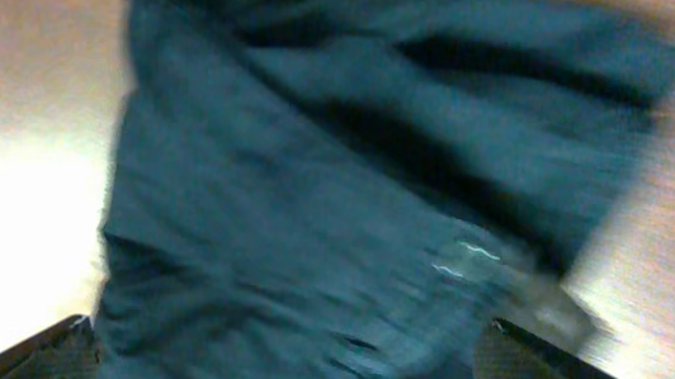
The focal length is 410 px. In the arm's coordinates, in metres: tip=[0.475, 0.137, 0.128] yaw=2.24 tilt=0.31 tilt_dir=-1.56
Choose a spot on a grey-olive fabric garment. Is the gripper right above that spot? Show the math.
Grey-olive fabric garment: pixel (381, 143)
Spot straight below the gripper: (349, 193)
Offset right in the image ≈ 0.016 m
Offset up in the image ≈ 0.030 m
Image right, in the arm's axes = (cos(yaw), sin(yaw)) = (cos(2.24), sin(2.24)) = (-0.620, 0.784)
Image up, in the arm's axes = (-sin(yaw), cos(yaw)) = (-0.784, -0.620)
Move = offset right × image right + offset up × image up = 0.016 × (-0.620, 0.784) + 0.030 × (-0.784, -0.620) = (-0.033, -0.006) m
Goal = tip + move = (0.475, 0.137) + (-0.033, -0.006) = (0.442, 0.131) m
Distance to move = √((-0.033)² + (-0.006)²) = 0.034 m
Lined up (within 0.02 m)? 0.034 ≥ 0.02, so no
